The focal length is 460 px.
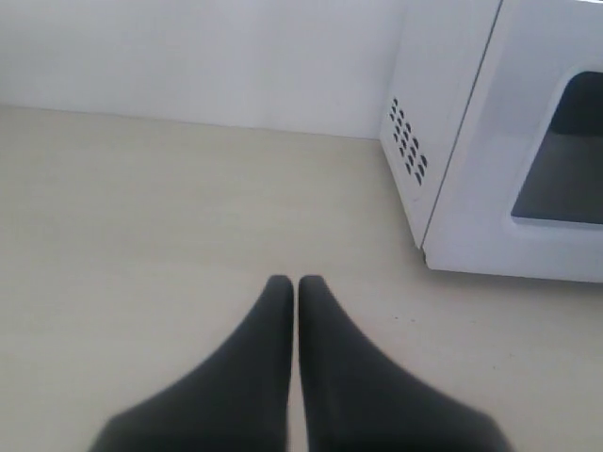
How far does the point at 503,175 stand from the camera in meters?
0.36

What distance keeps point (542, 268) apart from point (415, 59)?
253mm

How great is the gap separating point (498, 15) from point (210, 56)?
0.39 metres

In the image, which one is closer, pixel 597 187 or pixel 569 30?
pixel 569 30

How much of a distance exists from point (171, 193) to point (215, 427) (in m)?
0.48

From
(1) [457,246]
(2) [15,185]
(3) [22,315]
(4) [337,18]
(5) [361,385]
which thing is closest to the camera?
(5) [361,385]

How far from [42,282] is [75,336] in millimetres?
70

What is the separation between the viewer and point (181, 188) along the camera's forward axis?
523mm

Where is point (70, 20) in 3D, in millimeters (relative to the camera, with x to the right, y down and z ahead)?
(-285, -230, 582)

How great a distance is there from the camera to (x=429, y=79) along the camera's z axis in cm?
45.5

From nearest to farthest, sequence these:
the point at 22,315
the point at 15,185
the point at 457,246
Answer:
the point at 22,315, the point at 457,246, the point at 15,185

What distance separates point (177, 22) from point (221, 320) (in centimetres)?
39.9

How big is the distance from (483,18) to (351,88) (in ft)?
1.00

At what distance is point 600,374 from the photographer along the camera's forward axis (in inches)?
14.07

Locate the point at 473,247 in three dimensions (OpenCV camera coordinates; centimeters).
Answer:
(14.9, 3.6, 40.0)

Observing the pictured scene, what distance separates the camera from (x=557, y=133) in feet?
1.12

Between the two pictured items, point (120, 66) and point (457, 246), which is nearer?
point (457, 246)

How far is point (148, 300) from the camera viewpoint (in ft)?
1.23

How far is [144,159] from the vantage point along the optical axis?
0.57 meters

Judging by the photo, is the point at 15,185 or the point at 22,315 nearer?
the point at 22,315

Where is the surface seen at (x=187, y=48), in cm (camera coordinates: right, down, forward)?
(-14.5, -20.3, 60.3)

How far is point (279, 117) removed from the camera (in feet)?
2.16

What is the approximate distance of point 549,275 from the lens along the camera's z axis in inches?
16.61
